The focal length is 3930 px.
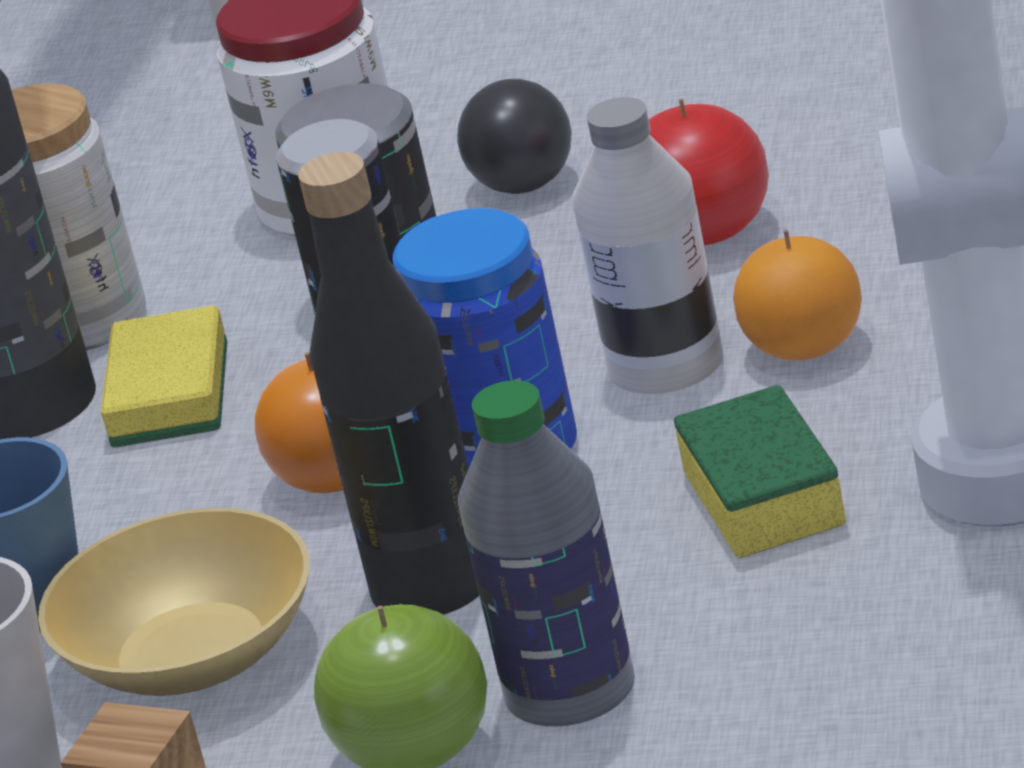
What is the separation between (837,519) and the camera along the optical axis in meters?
1.861

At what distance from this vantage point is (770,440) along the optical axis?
1878mm

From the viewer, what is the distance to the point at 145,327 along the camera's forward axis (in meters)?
2.101

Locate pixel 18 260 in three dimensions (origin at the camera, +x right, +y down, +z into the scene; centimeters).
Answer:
(-25.5, -6.4, 202.6)

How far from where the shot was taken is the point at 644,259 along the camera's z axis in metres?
1.953

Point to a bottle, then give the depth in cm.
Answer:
(385,401), 180.1 cm

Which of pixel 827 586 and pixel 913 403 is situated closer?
pixel 827 586

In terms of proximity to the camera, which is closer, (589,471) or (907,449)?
(589,471)

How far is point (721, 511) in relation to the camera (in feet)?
6.099

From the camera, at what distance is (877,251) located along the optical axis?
207.3 cm

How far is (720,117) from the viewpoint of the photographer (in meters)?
2.084

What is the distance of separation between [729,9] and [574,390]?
1.346ft

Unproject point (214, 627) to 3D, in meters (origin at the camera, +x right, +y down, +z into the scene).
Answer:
(-0.143, 0.117, 1.885)

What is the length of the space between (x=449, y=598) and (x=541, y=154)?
14.95 inches

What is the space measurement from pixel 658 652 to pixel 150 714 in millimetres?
235

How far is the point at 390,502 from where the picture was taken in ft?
6.007

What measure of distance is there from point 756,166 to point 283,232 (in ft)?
0.936
